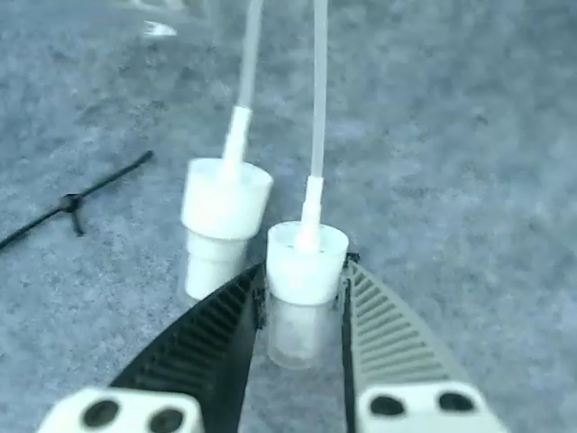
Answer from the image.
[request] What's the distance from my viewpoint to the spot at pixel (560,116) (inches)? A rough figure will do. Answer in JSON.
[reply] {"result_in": 4}
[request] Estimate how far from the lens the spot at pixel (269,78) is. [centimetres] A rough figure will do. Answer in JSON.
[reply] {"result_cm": 11}
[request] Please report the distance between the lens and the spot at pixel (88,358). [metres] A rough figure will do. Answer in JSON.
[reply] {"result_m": 0.15}
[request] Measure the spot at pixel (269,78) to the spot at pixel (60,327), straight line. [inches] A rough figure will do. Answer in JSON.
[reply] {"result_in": 5}
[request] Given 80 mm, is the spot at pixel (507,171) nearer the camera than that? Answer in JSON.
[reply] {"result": false}
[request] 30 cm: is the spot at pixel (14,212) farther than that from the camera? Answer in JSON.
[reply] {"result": false}
